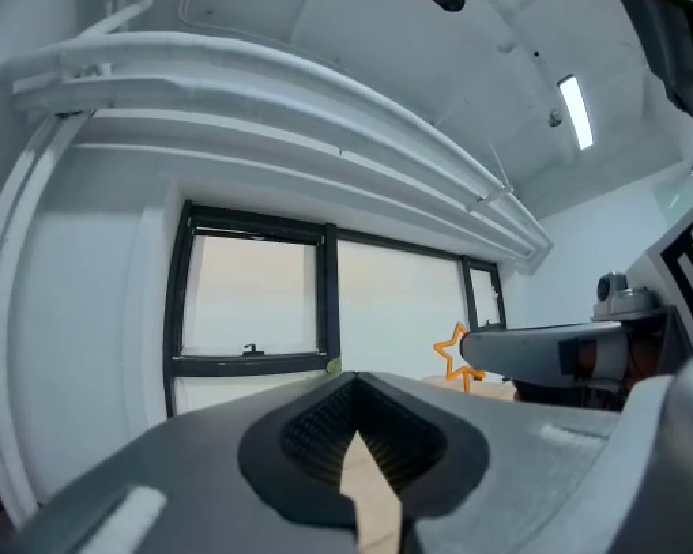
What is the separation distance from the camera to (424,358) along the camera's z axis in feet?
5.09

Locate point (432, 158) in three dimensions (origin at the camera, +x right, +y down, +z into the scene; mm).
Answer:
(507, -702, 1053)

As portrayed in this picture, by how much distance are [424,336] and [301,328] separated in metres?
1.01

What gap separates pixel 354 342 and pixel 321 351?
23.6 cm

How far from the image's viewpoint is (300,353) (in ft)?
3.76

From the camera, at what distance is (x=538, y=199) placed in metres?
2.51

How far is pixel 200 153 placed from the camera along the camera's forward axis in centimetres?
80.9

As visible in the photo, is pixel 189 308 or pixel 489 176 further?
pixel 489 176

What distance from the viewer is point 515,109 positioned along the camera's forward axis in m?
1.45

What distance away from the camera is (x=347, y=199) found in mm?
1163

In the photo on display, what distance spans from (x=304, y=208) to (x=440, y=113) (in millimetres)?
1857

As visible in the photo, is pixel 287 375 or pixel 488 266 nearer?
pixel 287 375

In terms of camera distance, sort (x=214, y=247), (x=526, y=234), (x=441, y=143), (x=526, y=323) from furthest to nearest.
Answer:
(x=526, y=323), (x=526, y=234), (x=214, y=247), (x=441, y=143)

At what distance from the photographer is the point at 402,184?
127.6 centimetres

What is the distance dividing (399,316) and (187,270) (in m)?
1.42

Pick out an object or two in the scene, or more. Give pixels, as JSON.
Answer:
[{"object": "star", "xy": [456, 357]}]

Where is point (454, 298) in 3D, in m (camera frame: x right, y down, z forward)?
(1.070, 0.224, 1.901)

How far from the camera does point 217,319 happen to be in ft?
3.26
